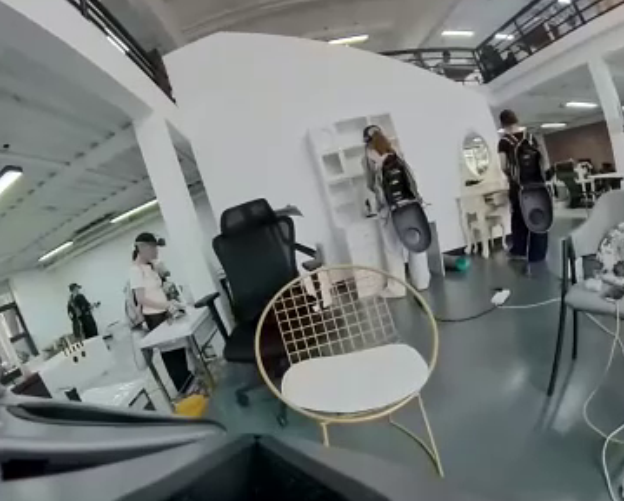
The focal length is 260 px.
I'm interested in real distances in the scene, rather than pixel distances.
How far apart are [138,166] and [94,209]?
2.025 m

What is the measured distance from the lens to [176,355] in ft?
7.005

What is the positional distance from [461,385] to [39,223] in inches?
246.62

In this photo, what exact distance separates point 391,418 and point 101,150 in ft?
12.630

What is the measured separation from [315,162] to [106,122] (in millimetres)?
2406

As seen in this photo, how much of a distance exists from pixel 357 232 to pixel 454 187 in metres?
1.562

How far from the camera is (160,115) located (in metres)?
2.300

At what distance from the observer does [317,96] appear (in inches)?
122.46

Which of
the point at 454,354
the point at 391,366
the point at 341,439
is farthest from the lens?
the point at 454,354

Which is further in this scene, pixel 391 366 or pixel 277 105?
pixel 277 105

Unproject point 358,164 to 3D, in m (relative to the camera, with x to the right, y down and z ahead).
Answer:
(0.545, -0.990, 3.093)

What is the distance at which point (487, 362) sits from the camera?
1.252 m

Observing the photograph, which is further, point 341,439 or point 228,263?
point 228,263

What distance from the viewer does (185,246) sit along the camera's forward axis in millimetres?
2221

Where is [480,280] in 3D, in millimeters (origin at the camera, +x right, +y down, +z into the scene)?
(1621, 224, 2385)

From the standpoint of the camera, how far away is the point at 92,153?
8.410ft

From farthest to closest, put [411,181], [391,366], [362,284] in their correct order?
[362,284]
[411,181]
[391,366]

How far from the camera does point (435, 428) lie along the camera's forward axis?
3.008 feet

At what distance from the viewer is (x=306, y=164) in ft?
10.433

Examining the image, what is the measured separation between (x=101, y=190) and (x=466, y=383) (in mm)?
5537

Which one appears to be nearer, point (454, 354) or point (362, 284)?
point (454, 354)

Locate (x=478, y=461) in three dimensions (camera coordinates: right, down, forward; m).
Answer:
(0.653, 0.707, 0.701)

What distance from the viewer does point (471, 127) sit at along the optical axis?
325.7cm
